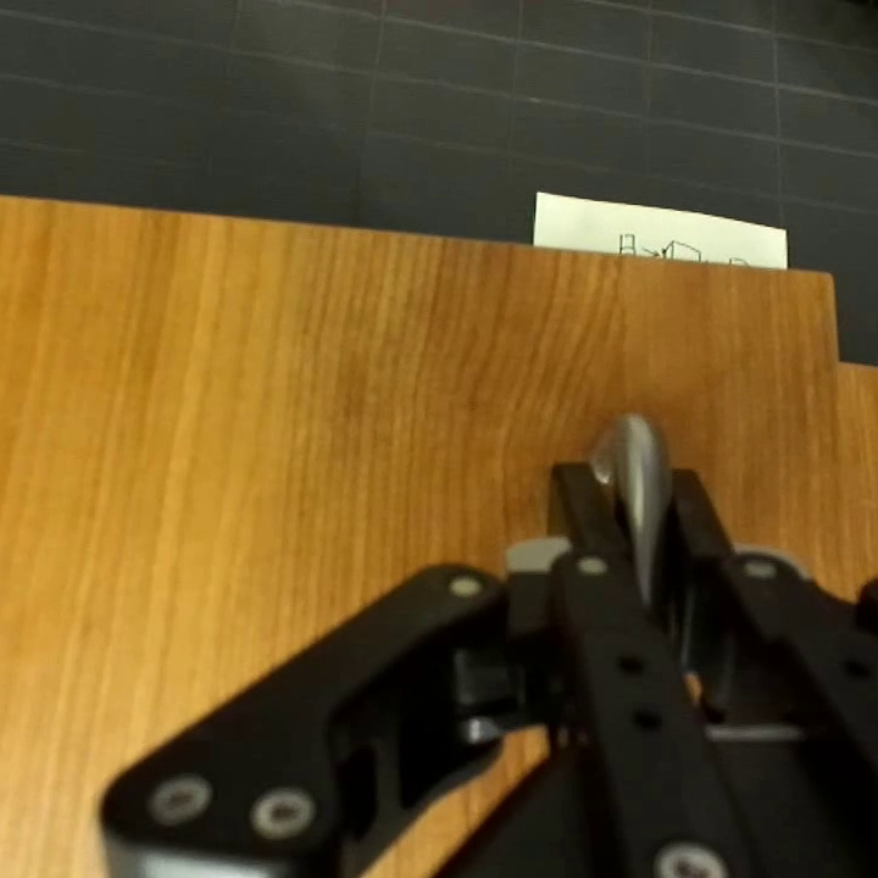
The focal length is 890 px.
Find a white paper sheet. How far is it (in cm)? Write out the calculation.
Position in the image: (578, 223)
Edges: (534, 218), (785, 246)
Apparent size = sqrt((785 - 534)^2 + (246 - 218)^2) = 253 px
Physical size: about 18.2 cm
Depth = focal length * physical size / apparent size = 890 * 18.2 / 253 = 64.0 cm
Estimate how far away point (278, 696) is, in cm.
9.8
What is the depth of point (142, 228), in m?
0.221
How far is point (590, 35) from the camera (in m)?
0.659
